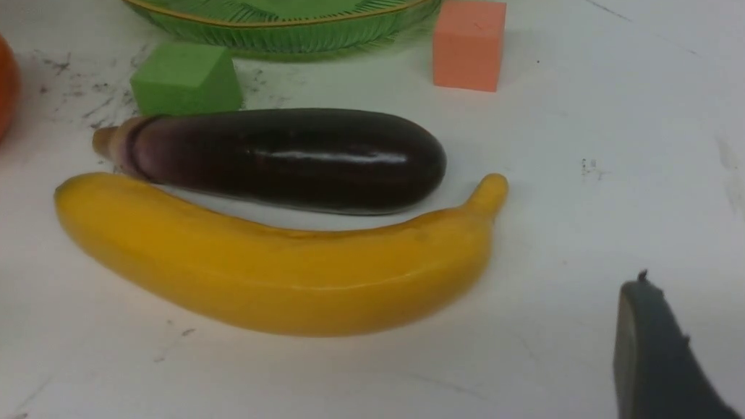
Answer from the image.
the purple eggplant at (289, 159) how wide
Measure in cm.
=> 4.1 centimetres.
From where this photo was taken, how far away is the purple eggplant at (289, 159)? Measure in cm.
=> 27.0 centimetres.
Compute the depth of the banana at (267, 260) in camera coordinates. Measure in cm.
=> 23.4 centimetres.
